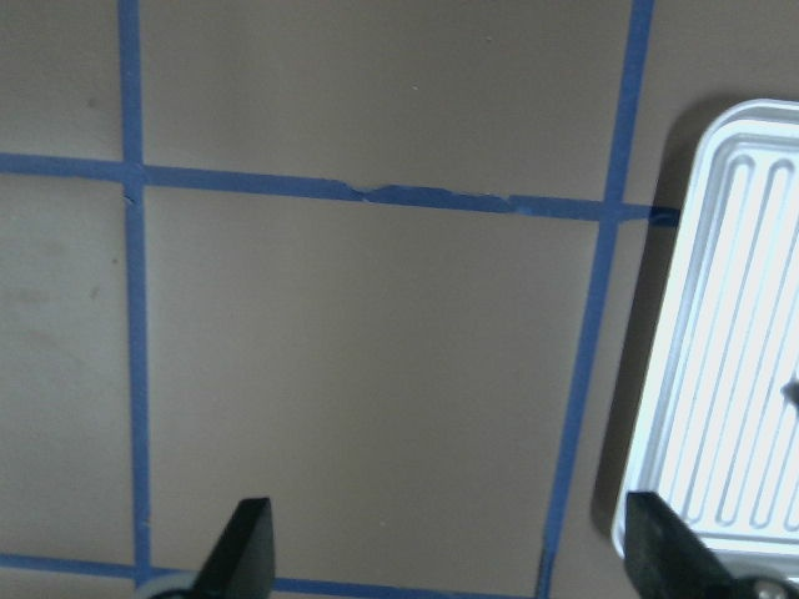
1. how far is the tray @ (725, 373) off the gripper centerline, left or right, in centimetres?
right: 16.1 centimetres
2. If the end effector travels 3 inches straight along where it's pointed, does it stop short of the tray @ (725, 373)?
yes
